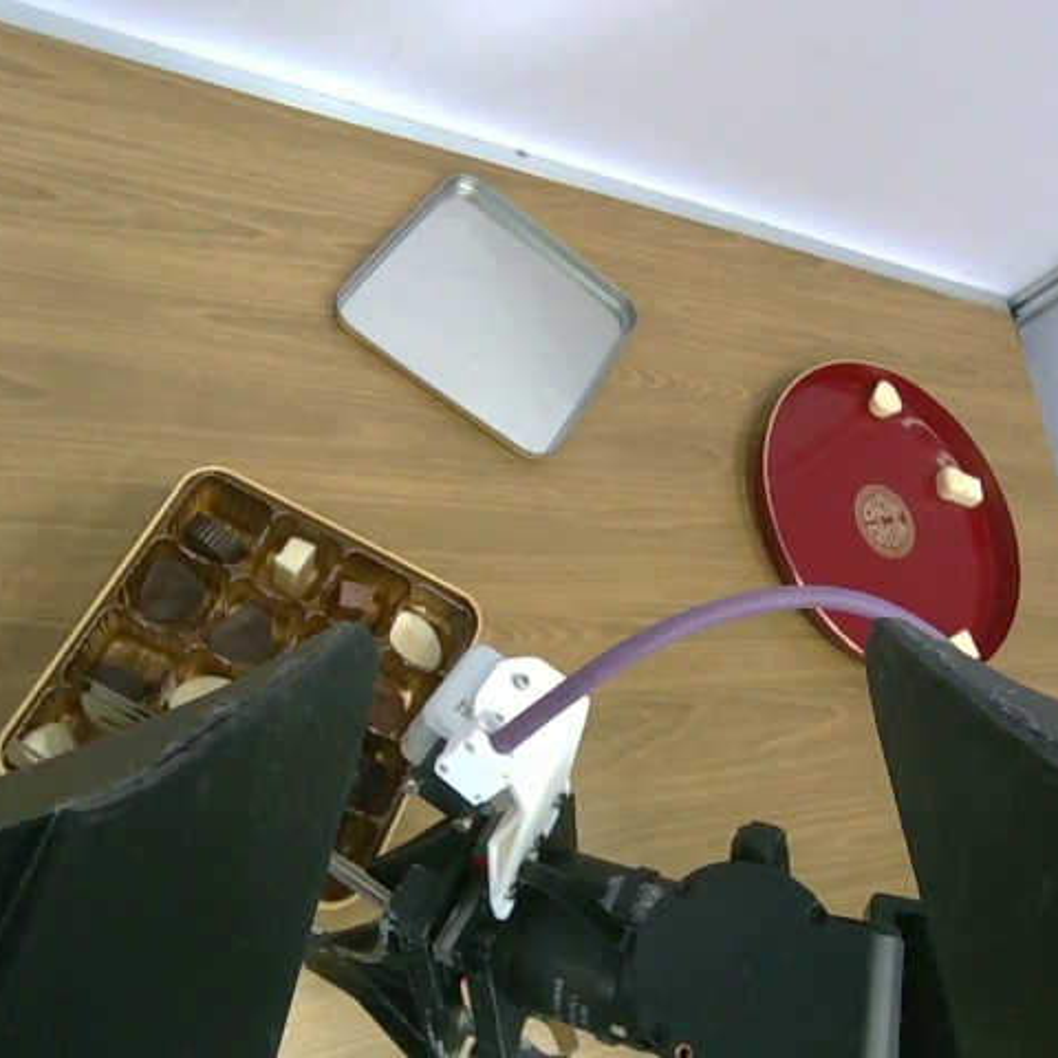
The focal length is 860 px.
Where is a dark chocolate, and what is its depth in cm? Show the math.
Location: (210, 538)
Edges: (188, 523), (241, 559)
Apparent size = √((241 − 188)² + (559 − 523)²) = 64 px
Actual size ≈ 3.3 cm
Distance = focal length × actual size / apparent size = 860 × 3.3 / 64 = 44.3 cm
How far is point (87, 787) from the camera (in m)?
0.076
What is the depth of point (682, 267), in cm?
76.6
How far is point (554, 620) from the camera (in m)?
0.586
